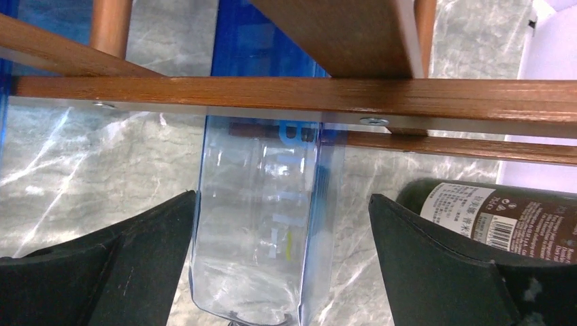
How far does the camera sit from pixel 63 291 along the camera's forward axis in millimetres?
63

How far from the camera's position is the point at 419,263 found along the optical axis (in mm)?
88

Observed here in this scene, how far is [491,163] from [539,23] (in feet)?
0.664

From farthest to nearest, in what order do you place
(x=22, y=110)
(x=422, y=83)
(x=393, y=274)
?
(x=22, y=110), (x=393, y=274), (x=422, y=83)

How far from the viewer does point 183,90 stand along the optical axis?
0.089 meters

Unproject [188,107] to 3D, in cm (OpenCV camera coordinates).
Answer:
(-3.3, -1.7, 9.4)

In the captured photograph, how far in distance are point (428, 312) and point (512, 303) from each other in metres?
0.034

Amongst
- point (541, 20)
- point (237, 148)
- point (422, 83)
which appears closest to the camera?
point (422, 83)

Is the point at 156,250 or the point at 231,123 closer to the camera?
the point at 156,250

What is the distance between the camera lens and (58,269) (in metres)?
0.062

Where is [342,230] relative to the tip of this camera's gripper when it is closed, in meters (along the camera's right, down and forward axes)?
(0.048, 0.041, 0.107)

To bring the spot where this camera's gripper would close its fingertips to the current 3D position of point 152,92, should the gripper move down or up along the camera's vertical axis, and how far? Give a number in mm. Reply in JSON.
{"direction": "up", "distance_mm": 41}

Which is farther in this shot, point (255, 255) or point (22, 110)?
point (22, 110)

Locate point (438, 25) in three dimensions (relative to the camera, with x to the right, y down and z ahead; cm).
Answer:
(14.1, -13.3, 28.6)

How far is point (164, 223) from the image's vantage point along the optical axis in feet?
0.363

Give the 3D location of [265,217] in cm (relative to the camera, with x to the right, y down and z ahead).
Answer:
(-1.3, 2.6, 13.9)

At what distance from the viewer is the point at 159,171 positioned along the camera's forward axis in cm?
20.2

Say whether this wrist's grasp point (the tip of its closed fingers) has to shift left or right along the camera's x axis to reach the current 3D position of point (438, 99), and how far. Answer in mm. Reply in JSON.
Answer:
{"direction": "right", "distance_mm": 37}

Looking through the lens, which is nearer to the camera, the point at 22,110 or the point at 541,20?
the point at 22,110

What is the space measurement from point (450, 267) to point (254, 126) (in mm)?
96

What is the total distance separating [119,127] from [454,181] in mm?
253

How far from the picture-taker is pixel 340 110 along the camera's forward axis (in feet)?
0.237

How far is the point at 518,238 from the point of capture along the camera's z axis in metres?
0.169

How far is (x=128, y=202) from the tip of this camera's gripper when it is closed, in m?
0.114

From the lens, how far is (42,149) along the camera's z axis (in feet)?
0.582

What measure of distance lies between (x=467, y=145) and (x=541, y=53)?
1.095 feet
